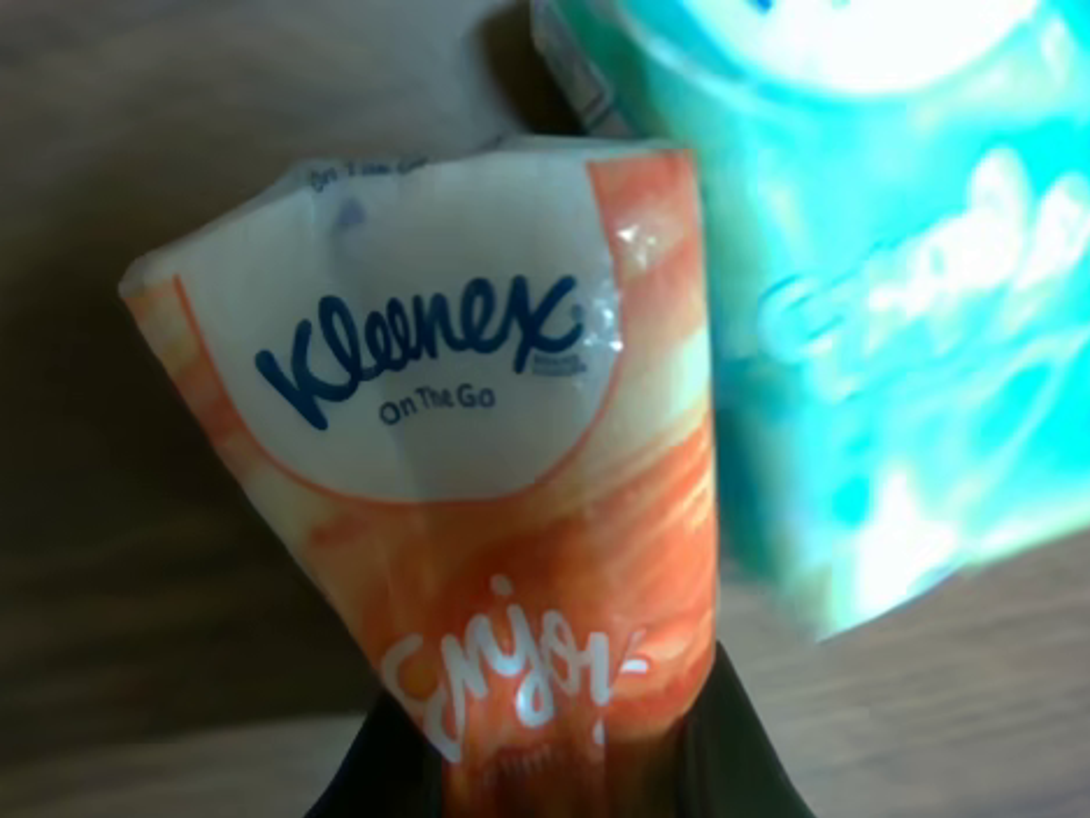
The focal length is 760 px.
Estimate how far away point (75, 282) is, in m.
0.083
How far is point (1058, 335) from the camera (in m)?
0.091
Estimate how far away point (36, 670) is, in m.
0.091
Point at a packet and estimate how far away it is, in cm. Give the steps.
Location: (424, 326)
Edges: (408, 159), (431, 741)
Span in pixels = √((431 - 408)² + (741 - 159)²) = 582 px
Physical span ≈ 4.8 cm
Distance from the camera = focal length × physical span / span in pixels = 760 × 4.8 / 582 = 6.3 cm
